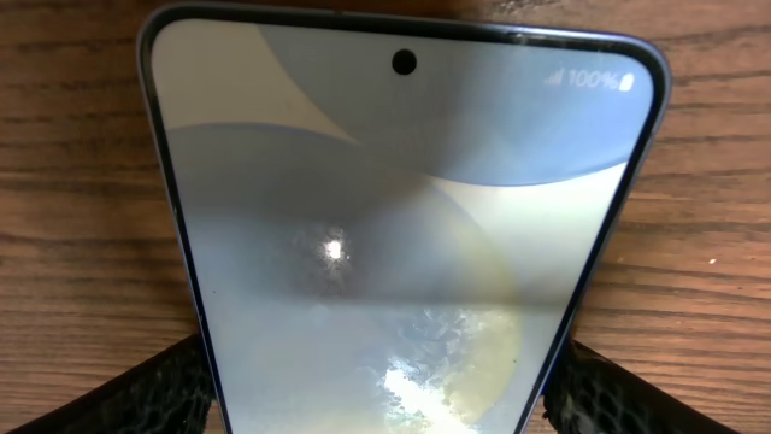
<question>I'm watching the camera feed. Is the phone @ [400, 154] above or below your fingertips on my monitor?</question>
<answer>Above.</answer>
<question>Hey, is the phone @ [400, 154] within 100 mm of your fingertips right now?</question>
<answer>Yes.</answer>
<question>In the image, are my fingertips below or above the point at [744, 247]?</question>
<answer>Below.</answer>
